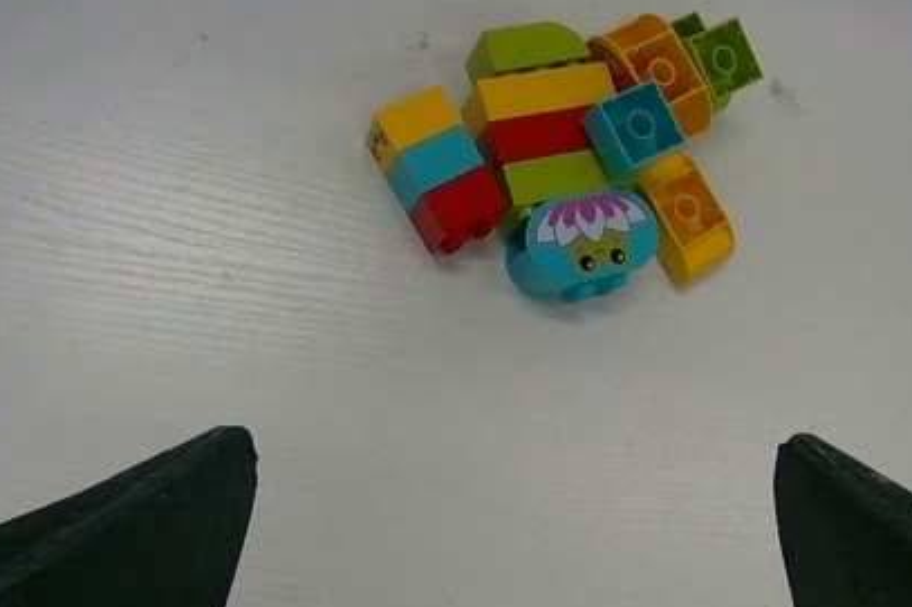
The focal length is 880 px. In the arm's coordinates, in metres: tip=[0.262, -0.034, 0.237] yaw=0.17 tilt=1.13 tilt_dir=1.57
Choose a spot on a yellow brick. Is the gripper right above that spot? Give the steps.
Yellow brick: pixel (422, 117)
Spot straight below the gripper: (338, 504)
Gap right in the picture ≈ 0.019 m
Gap up in the picture ≈ 0.155 m
Picture right, in the arm's axes = (cos(yaw), sin(yaw)) = (cos(0.17), sin(0.17)) = (0.986, 0.169)
Picture up, in the arm's axes = (-sin(yaw), cos(yaw)) = (-0.169, 0.986)
Move = gap right × picture right + gap up × picture up = 0.019 × (0.986, 0.169) + 0.155 × (-0.169, 0.986) = (-0.007, 0.156) m
New position = tip + move = (0.262, -0.034) + (-0.007, 0.156) = (0.255, 0.122) m
Length of the move = √((-0.007)² + 0.156²) = 0.156 m
Lined up (within 0.02 m)? 0.156 ≥ 0.02, so no
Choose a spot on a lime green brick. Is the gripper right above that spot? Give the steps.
Lime green brick: pixel (532, 45)
Spot straight below the gripper: (338, 504)
Gap right in the picture ≈ 0.066 m
Gap up in the picture ≈ 0.196 m
Picture right, in the arm's axes = (cos(yaw), sin(yaw)) = (cos(0.17), sin(0.17)) = (0.986, 0.169)
Picture up, in the arm's axes = (-sin(yaw), cos(yaw)) = (-0.169, 0.986)
Move = gap right × picture right + gap up × picture up = 0.066 × (0.986, 0.169) + 0.196 × (-0.169, 0.986) = (0.032, 0.204) m
New position = tip + move = (0.262, -0.034) + (0.032, 0.204) = (0.294, 0.170) m
Length of the move = √(0.032² + 0.204²) = 0.206 m
Lined up (within 0.02 m)? 0.206 ≥ 0.02, so no
